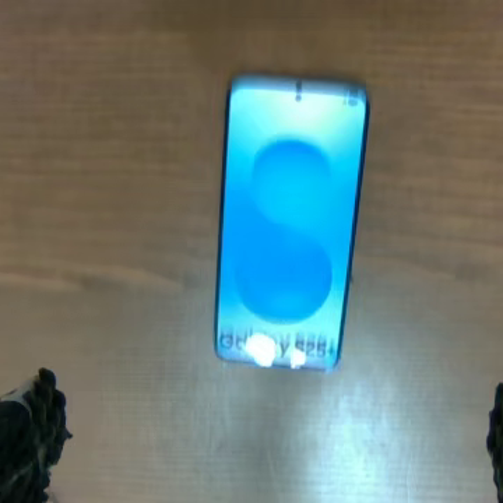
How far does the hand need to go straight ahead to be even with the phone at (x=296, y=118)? 7 in.
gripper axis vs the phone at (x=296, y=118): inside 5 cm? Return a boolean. True
